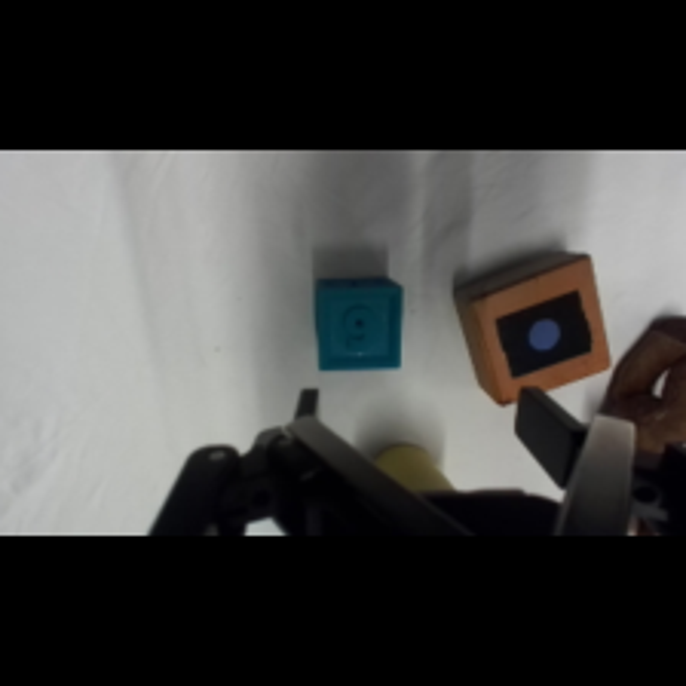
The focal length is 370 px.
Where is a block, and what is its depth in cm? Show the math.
Pixel: (359, 320)
Opposite edges: (316, 324), (399, 324)
Size in the image = 399 - 316 = 83 px
Actual size ~ 5.5 cm
Depth = focal length * actual size / size in the image = 370 * 5.5 / 83 = 24.5 cm
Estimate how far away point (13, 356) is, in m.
0.287
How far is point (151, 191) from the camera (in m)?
0.261
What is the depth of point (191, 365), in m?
0.296
